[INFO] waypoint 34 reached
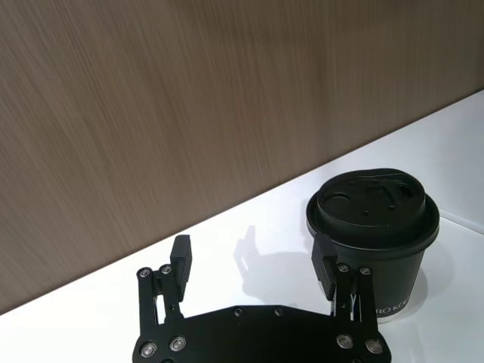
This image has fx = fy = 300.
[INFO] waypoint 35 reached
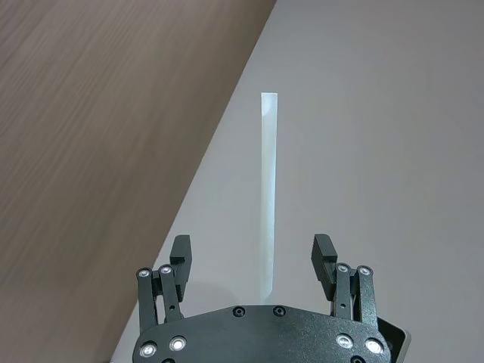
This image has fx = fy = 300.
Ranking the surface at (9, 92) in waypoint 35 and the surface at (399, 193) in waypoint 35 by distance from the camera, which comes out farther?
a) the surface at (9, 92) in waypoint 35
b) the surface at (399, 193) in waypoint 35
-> b
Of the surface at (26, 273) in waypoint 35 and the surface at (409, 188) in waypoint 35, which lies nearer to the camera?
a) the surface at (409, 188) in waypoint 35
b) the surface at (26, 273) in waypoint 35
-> b
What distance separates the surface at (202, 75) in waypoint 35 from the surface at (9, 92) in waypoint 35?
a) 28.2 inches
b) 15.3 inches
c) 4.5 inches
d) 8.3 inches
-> b
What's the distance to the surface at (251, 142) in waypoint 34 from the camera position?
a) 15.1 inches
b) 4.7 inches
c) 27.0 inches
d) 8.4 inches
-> a
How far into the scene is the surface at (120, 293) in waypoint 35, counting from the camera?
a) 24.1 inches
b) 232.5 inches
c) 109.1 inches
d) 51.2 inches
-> a
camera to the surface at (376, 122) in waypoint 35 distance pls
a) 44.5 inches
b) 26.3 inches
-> b
